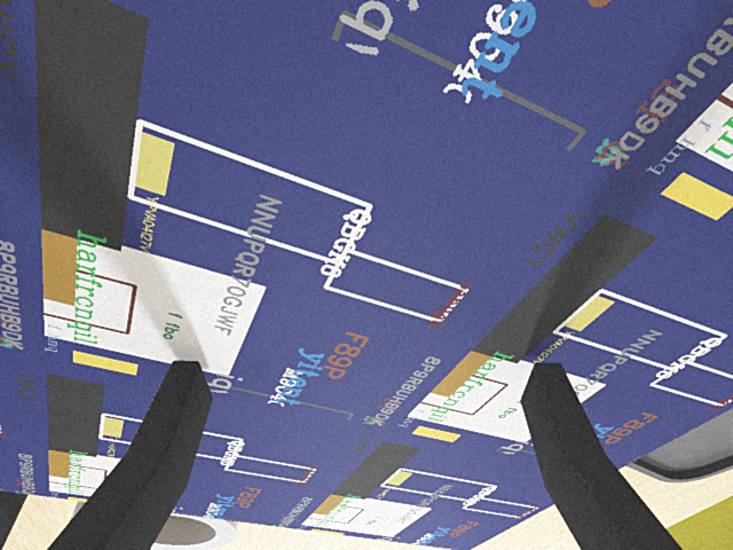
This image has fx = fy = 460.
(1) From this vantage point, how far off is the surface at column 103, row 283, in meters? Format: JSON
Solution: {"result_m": 0.093}
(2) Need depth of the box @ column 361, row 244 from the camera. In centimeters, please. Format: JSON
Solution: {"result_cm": 8.8}
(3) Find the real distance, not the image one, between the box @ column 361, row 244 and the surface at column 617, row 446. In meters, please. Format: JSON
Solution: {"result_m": 0.116}
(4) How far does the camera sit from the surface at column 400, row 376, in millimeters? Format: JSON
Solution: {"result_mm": 118}
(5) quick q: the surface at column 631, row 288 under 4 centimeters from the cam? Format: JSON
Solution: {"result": false}
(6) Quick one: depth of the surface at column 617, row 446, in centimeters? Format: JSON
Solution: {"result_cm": 14.7}
